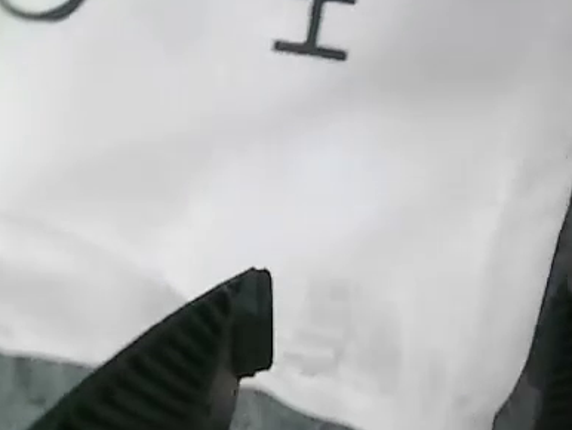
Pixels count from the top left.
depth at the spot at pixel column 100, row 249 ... 200 millimetres
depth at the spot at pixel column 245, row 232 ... 195 millimetres
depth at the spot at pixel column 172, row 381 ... 101 millimetres
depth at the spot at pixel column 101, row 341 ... 211 millimetres
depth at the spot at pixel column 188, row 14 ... 174 millimetres
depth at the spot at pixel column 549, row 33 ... 167 millimetres
